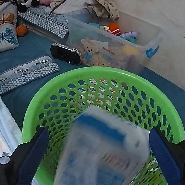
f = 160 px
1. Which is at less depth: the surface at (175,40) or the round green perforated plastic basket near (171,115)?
the round green perforated plastic basket near (171,115)
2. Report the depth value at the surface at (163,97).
11.3 inches
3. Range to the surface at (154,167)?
10.2 inches
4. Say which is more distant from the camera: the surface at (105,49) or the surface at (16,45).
the surface at (16,45)
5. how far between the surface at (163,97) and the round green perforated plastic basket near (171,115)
1.6 inches
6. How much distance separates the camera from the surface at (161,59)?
31.5 inches
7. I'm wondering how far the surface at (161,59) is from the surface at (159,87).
6.7 inches
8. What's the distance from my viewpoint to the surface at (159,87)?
29.9 inches
